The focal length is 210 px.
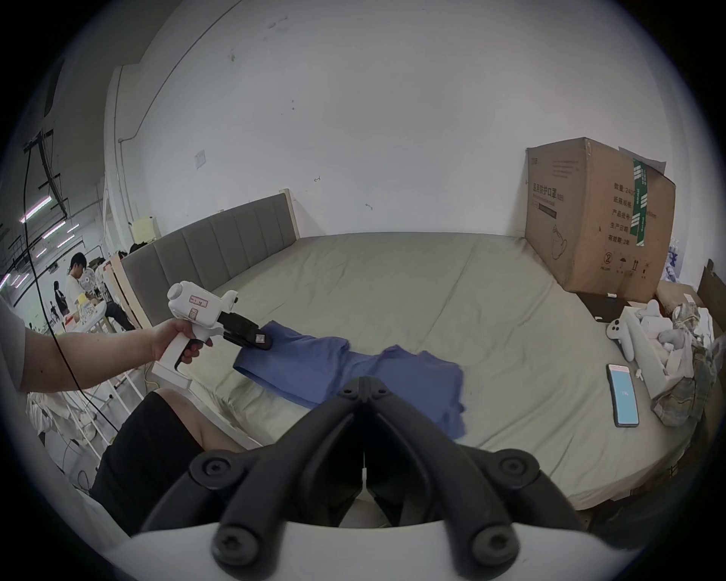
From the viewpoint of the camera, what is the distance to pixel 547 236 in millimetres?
669

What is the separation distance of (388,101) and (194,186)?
2.206 m

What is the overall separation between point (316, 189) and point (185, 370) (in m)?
1.283

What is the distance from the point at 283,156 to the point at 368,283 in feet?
4.050

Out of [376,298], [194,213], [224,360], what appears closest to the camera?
[224,360]

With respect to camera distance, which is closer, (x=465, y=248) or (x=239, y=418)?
(x=239, y=418)

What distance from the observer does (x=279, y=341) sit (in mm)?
443

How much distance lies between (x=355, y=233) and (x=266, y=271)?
2.076ft

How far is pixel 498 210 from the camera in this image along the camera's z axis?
0.985 m

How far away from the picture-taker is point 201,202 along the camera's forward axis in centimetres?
182.2

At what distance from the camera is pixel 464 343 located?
0.430m

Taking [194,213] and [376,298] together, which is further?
[194,213]

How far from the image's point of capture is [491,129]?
0.771m

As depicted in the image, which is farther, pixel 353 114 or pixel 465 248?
pixel 353 114

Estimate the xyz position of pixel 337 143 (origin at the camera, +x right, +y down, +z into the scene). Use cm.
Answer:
(-15.9, -90.6, 111.8)

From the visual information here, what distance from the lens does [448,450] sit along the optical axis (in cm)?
5.1

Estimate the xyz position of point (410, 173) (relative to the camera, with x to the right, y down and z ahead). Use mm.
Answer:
(265, -659, 1074)

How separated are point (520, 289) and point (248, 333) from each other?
756 mm

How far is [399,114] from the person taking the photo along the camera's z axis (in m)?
0.910

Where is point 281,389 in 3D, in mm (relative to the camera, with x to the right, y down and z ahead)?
(-156, 191, 368)

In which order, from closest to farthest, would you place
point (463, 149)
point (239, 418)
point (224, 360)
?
1. point (239, 418)
2. point (224, 360)
3. point (463, 149)

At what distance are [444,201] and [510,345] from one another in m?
0.939

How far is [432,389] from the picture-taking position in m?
0.319
